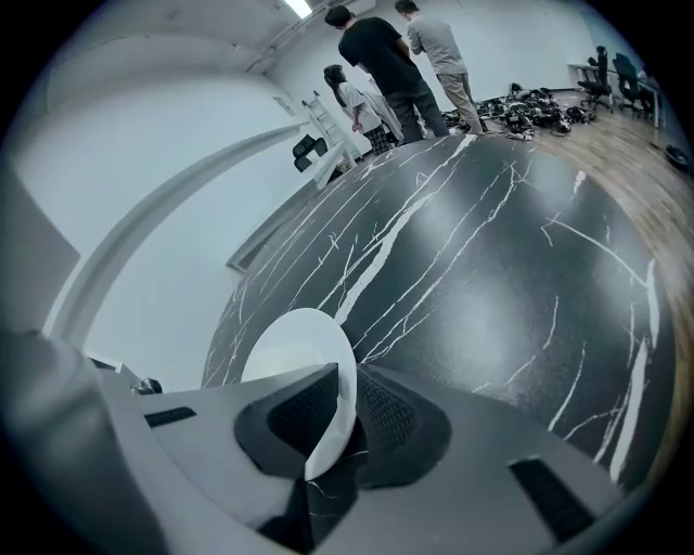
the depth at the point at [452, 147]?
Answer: 8 inches, roughly.
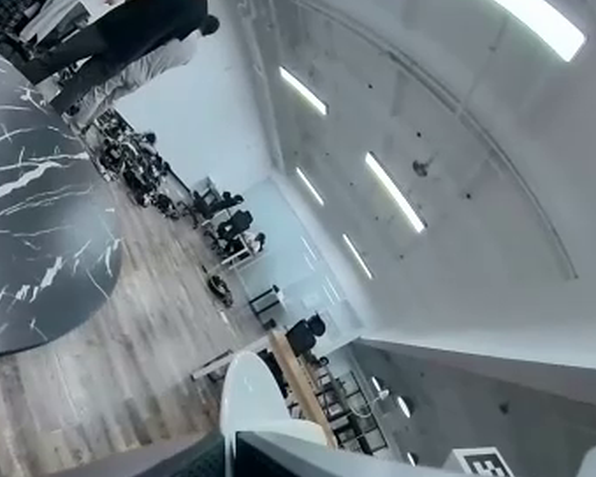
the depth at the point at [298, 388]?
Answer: 73 inches, roughly.
